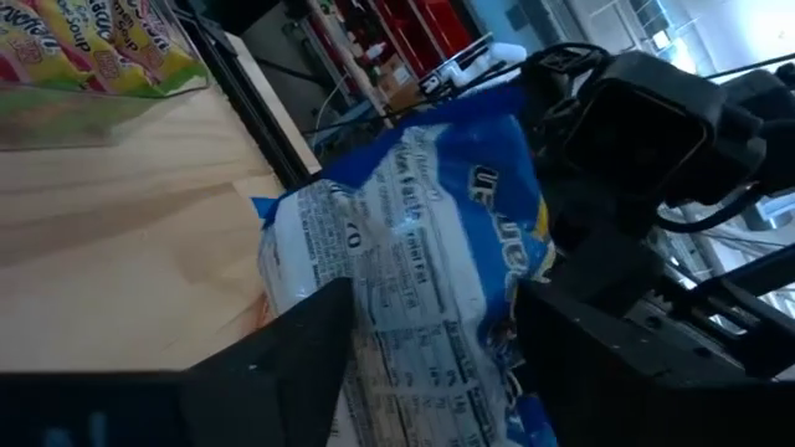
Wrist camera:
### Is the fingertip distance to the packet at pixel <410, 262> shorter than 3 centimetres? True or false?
True

